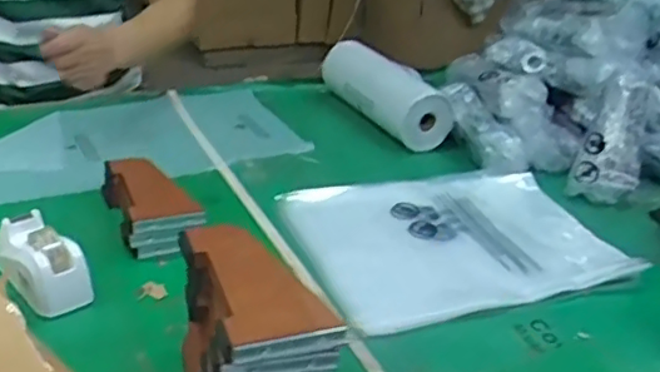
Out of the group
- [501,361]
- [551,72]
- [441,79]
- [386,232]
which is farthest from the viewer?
[441,79]

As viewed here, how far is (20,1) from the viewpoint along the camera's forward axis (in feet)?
3.770

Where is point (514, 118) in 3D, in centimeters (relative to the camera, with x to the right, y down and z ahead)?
(26.1, -9.6, 102.0)

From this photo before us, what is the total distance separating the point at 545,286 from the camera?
30.58 inches

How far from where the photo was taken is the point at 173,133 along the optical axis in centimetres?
108.0

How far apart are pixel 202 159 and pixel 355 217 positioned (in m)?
0.260

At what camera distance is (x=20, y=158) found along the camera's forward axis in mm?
938

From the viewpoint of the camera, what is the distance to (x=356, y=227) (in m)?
0.879

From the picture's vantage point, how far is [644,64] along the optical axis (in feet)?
3.424

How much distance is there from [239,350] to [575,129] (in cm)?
73.9

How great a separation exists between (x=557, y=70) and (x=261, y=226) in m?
0.534

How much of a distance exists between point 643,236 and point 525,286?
10.67 inches

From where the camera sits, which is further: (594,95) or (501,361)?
(594,95)

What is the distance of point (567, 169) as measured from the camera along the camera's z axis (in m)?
1.004

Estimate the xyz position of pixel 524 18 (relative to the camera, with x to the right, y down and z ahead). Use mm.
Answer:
(313, -271, 1161)

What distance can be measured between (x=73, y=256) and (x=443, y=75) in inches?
28.16

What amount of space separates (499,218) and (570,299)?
0.552 feet

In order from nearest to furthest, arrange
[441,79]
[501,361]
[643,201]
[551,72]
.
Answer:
[501,361] → [643,201] → [551,72] → [441,79]

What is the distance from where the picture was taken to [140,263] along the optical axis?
2.554ft

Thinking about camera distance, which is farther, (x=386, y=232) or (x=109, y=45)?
(x=109, y=45)

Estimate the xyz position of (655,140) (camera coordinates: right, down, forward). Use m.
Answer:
(0.453, -0.063, 1.001)

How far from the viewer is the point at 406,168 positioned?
43.65 inches
